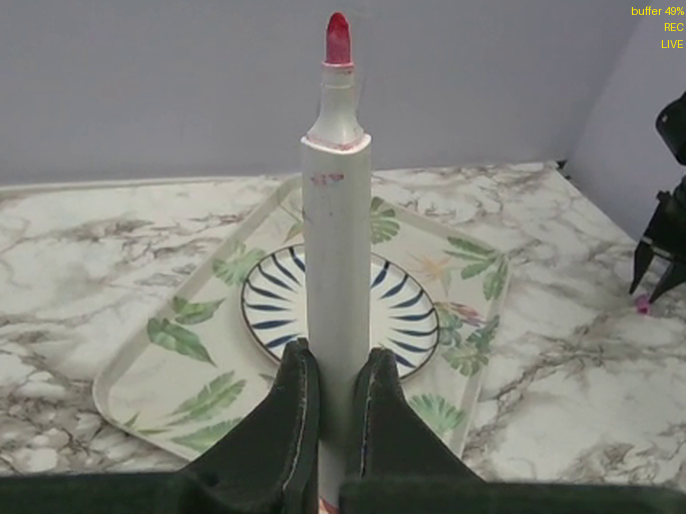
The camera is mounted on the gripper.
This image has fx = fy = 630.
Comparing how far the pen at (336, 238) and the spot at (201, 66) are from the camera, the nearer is the pen at (336, 238).
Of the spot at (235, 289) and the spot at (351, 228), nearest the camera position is the spot at (351, 228).
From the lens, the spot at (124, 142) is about seventy-four centimetres away.
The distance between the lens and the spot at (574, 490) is three centimetres.
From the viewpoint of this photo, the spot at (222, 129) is seventy-eight centimetres away.
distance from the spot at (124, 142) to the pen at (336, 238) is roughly sixty-eight centimetres
